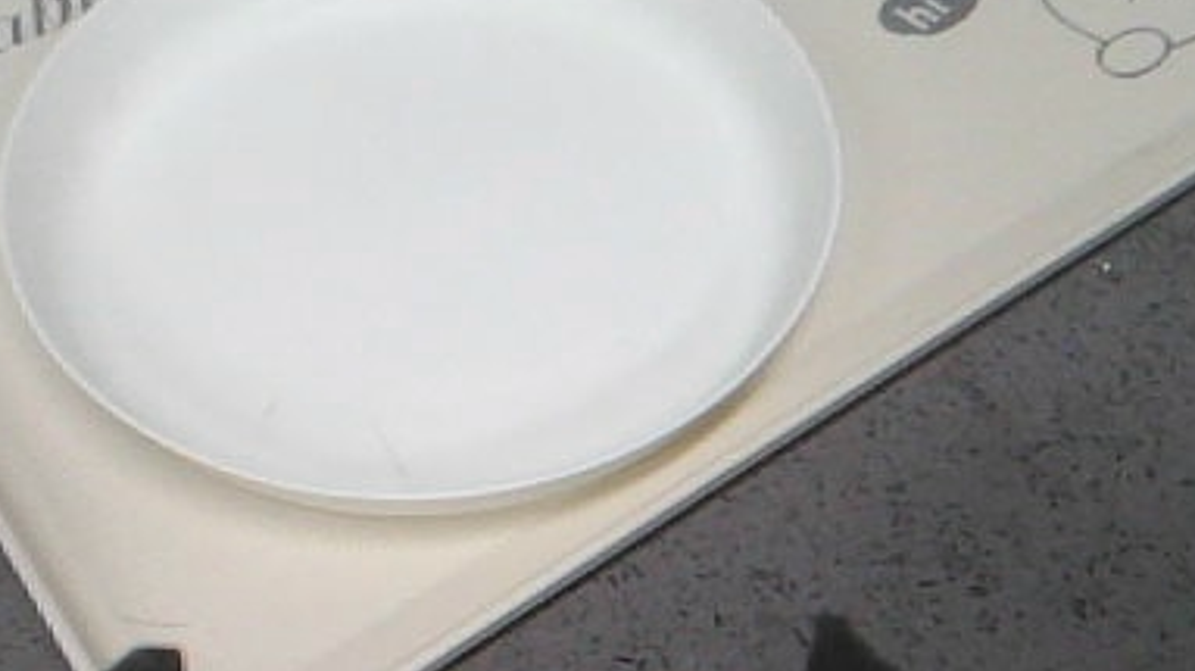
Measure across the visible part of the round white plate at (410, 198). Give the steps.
Physical size: about 18.1 cm
Opposite edges: (1, 199), (837, 199)
Size in the image = 837 - 1 = 836 px
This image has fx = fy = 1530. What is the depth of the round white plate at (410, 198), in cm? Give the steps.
Depth = focal length * physical size / size in the image = 1530 * 18.1 / 836 = 33.1 cm
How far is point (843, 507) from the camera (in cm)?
30.8
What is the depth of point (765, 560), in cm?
30.1
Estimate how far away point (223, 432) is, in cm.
31.5
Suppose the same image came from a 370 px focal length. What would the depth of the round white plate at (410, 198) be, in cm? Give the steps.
Depth = focal length * physical size / size in the image = 370 * 18.1 / 836 = 8.0 cm
